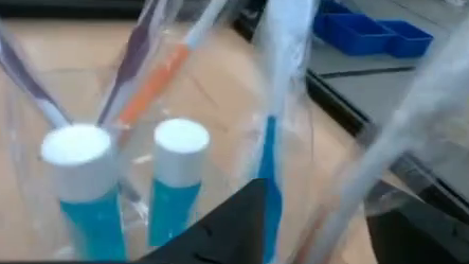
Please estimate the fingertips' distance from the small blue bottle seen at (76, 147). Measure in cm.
8.6 cm.
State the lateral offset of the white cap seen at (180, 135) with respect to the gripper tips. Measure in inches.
2.1 in to the left.
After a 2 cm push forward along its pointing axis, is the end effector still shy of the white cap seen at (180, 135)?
Yes.
